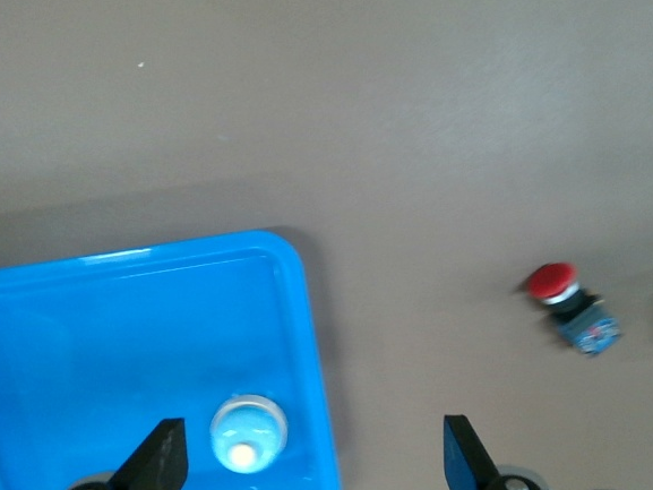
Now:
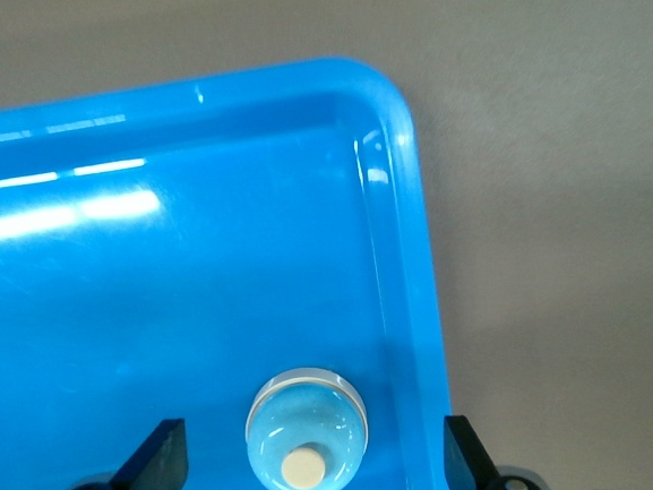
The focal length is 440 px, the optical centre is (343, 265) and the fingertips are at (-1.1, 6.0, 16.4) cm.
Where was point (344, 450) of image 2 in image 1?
[267, 445]
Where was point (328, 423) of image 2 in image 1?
[257, 430]
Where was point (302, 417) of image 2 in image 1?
[242, 426]
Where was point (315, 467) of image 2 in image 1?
[249, 454]
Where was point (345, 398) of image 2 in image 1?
[270, 414]
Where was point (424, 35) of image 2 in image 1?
[317, 199]
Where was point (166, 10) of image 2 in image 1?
[159, 186]
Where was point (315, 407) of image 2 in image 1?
[250, 420]
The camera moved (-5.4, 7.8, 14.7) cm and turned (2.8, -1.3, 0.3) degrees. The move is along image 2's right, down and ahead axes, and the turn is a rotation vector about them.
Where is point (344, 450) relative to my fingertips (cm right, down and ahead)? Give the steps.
In image 1: (267, 445)
Lens distortion: small
With the camera's turn undone = (267, 445) rotated by (-2.8, 1.3, -0.3) degrees = (277, 470)
Shift in x = 277 - 344 = -67 px
Pixels from centre = 277 - 343 = -66 px
Depth = (focal length × move right - pixels from centre × move ahead) / shift = (440 × (-5.4) - (-66) × 14.7) / (-67) = (-2376 - (-970.2)) / (-67) = -1405.8 / (-67) = 21.0 cm
Right of the camera = (x - centre x) × depth / focal length = (344 - 343) × 21.0 / 440 = 0.0 cm
Down from the camera = (y - centre y) × depth / focal length = (450 - 265) × 21.0 / 440 = 8.8 cm
From the fingertips = (right, down, depth) - fingertips = (0.0, 8.8, 21.0) - (-1.1, 6.0, 16.4) = (1.1, 2.8, 4.6) cm
Between the fingers? no
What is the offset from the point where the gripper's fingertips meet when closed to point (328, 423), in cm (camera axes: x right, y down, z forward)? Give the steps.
In image 1: (257, 430)
Lens distortion: small
With the camera's turn undone = (257, 430) rotated by (-2.8, 1.3, -0.3) degrees = (267, 455)
Shift in x = 267 - 328 = -61 px
Pixels from centre = 267 - 343 = -76 px
Depth = (focal length × move right - pixels from centre × move ahead) / shift = (440 × (-5.4) - (-76) × 14.7) / (-61) = (-2376 - (-1117.2)) / (-61) = -1258.8 / (-61) = 20.6 cm
Right of the camera = (x - centre x) × depth / focal length = (328 - 343) × 20.6 / 440 = -0.7 cm
Down from the camera = (y - centre y) × depth / focal length = (423 - 265) × 20.6 / 440 = 7.4 cm
From the fingertips = (right, down, depth) - fingertips = (-0.7, 7.4, 20.6) - (-1.1, 6.0, 16.4) = (0.4, 1.4, 4.2) cm
Between the fingers? no
